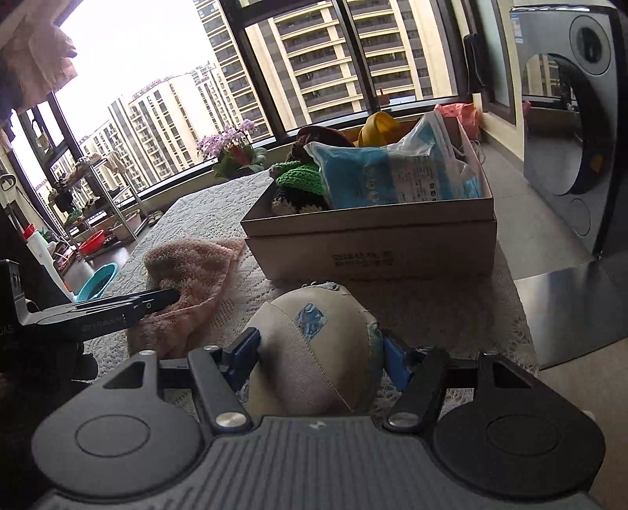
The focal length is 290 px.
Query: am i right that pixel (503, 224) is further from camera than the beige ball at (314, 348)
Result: yes
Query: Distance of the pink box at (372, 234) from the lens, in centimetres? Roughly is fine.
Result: 21
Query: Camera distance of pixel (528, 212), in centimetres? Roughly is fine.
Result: 98
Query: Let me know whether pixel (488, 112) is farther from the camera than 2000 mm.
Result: no
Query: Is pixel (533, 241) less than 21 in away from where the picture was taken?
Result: no
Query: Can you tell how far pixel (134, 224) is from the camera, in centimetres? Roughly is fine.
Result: 221
